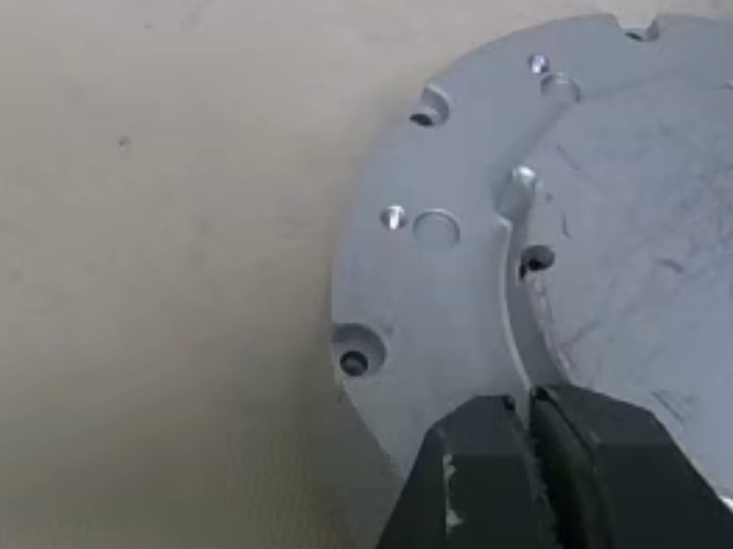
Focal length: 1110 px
Measured from the camera, point (x=163, y=165) is 14.6 cm away.
Measured from the camera, point (x=547, y=29) is 13.9 cm away.
Measured from the camera, point (x=229, y=193) is 14.6 cm away.
Measured from the camera, point (x=319, y=82) is 15.9 cm away.
Measured from the camera, point (x=115, y=179) is 14.4 cm away.
Measured from the camera, point (x=140, y=238) is 14.0 cm away.
The straight-line distance between point (x=163, y=165) and point (x=319, y=82) is 2.7 cm.
